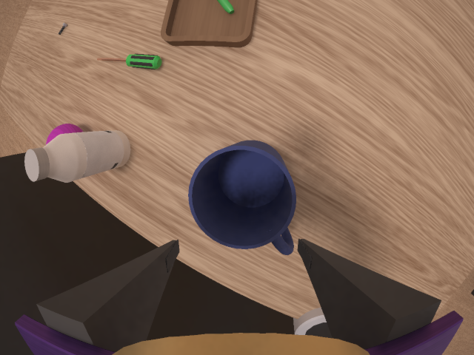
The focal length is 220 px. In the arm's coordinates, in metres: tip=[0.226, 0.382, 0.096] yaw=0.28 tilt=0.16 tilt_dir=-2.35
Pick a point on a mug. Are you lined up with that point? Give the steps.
Mug: at (244, 197)
Where the gripper would land: (253, 190)
Error right in the image ≈ -0.010 m
Error up in the image ≈ -0.007 m
Image right, in the arm's axes = (cos(yaw), sin(yaw)) = (cos(0.28), sin(0.28)) = (0.961, 0.276)
Image up, in the arm's axes = (-sin(yaw), cos(yaw)) = (-0.276, 0.961)
Move = error right × image right + error up × image up = -0.010 × (0.961, 0.276) + (-0.007) × (-0.276, 0.961) = (-0.008, -0.009) m
New position = tip + move = (0.226, 0.382) + (-0.008, -0.009) = (0.218, 0.373) m
Length of the move = √((-0.008)² + (-0.009)²) = 0.012 m
Lined up (within 0.02 m)? 0.012 < 0.02, so yes
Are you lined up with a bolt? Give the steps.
Bolt: at (63, 28)
Where the gripper would land: (253, 190)
Error right in the image ≈ -0.324 m
Error up in the image ≈ 0.277 m
Image right, in the arm's axes = (cos(yaw), sin(yaw)) = (cos(0.28), sin(0.28)) = (0.961, 0.276)
Image up, in the arm's axes = (-sin(yaw), cos(yaw)) = (-0.276, 0.961)
Move = error right × image right + error up × image up = -0.324 × (0.961, 0.276) + 0.277 × (-0.276, 0.961) = (-0.388, 0.177) m
New position = tip + move = (0.226, 0.382) + (-0.388, 0.177) = (-0.162, 0.559) m
Length of the move = √((-0.388)² + 0.177²) = 0.426 m
Lined up (within 0.02 m)? 0.426 ≥ 0.02, so no
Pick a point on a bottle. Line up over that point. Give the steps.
Bottle: at (78, 155)
Where the gripper would land: (253, 190)
Error right in the image ≈ -0.161 m
Error up in the image ≈ 0.054 m
Image right, in the arm's axes = (cos(yaw), sin(yaw)) = (cos(0.28), sin(0.28)) = (0.961, 0.276)
Image up, in the arm's axes = (-sin(yaw), cos(yaw)) = (-0.276, 0.961)
Move = error right × image right + error up × image up = -0.161 × (0.961, 0.276) + 0.054 × (-0.276, 0.961) = (-0.170, 0.007) m
New position = tip + move = (0.226, 0.382) + (-0.170, 0.007) = (0.056, 0.389) m
Length of the move = √((-0.170)² + 0.007²) = 0.170 m
Lined up already (within 0.02 m)? 0.170 ≥ 0.02, so no
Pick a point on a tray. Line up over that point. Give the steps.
Tray: at (208, 23)
Where the gripper would land: (253, 190)
Error right in the image ≈ -0.052 m
Error up in the image ≈ 0.203 m
Image right, in the arm's axes = (cos(yaw), sin(yaw)) = (cos(0.28), sin(0.28)) = (0.961, 0.276)
Image up, in the arm's axes = (-sin(yaw), cos(yaw)) = (-0.276, 0.961)
Move = error right × image right + error up × image up = -0.052 × (0.961, 0.276) + 0.203 × (-0.276, 0.961) = (-0.106, 0.181) m
New position = tip + move = (0.226, 0.382) + (-0.106, 0.181) = (0.120, 0.563) m
Length of the move = √((-0.106)² + 0.181²) = 0.210 m
Lined up already (within 0.02 m)? 0.210 ≥ 0.02, so no
